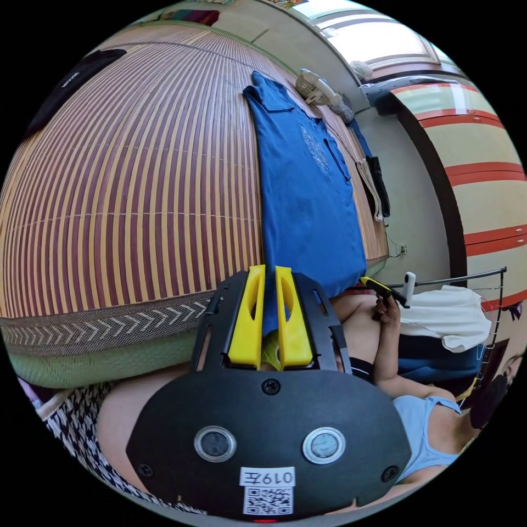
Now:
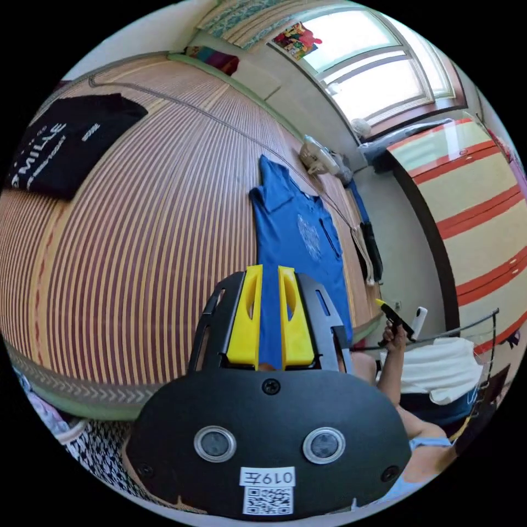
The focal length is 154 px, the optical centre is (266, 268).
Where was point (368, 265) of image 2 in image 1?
[376, 200]
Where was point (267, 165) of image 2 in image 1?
[261, 78]
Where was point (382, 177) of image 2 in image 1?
[386, 119]
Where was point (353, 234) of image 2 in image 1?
[358, 168]
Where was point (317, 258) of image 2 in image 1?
[326, 173]
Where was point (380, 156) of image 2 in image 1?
[384, 97]
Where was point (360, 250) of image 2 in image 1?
[367, 184]
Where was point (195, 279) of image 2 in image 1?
[178, 155]
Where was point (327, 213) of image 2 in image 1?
[331, 137]
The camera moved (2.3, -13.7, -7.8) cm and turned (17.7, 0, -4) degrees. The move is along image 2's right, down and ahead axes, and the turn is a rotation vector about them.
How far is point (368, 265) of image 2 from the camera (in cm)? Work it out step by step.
Same point in image 1: (376, 200)
Lens distortion: too large to triangulate
Estimated depth ≈ 121.2 cm
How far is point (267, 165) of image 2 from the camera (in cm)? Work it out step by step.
Same point in image 1: (261, 78)
Lens distortion: too large to triangulate
Estimated depth ≈ 56.4 cm
